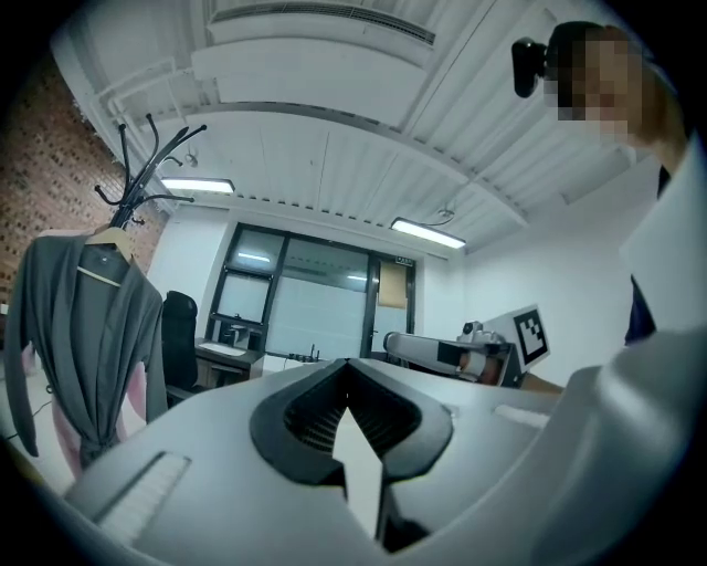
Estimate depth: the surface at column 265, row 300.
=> Relative to the camera, the surface at column 265, row 300 sits at a depth of 8.3 feet.
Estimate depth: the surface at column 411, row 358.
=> Relative to the camera, the surface at column 411, row 358 sits at a depth of 0.5 feet.
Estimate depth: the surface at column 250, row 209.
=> Relative to the camera, the surface at column 250, row 209 sits at a depth of 7.8 feet.
